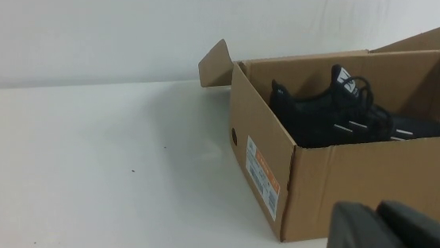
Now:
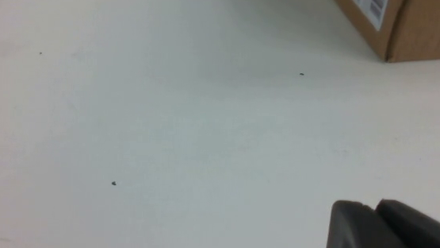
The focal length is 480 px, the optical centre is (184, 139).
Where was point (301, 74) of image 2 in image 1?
out of view
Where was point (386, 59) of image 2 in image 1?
[281, 240]
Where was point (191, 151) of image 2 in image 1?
out of view
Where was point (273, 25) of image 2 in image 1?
[205, 209]
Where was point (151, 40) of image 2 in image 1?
[116, 225]
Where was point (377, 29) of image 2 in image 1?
[274, 220]
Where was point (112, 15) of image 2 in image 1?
[87, 202]
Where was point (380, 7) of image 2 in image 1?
[273, 205]
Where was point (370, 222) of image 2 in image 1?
on the gripper
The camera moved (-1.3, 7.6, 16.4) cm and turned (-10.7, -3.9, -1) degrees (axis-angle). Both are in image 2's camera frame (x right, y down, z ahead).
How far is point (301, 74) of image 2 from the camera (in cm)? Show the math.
Same point in image 1: out of view, so can't triangulate
Depth ≈ 36.7 cm
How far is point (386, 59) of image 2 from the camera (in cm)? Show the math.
Same point in image 1: (281, 240)
Lens distortion: small
With the camera's turn undone = (281, 240) rotated by (10.7, 3.9, 1) degrees = (312, 152)
Disparity in y = 152 − 59 = 93 px
Pixels from centre = 152 − 139 = 13 px
Depth = (focal length × move down − pixels from centre × move ahead) ÷ disparity = (480 × 7.6 − 13 × 16.4) ÷ 93 = (3648 − 213.2) ÷ 93 = 3434.8 ÷ 93 = 36.9 cm
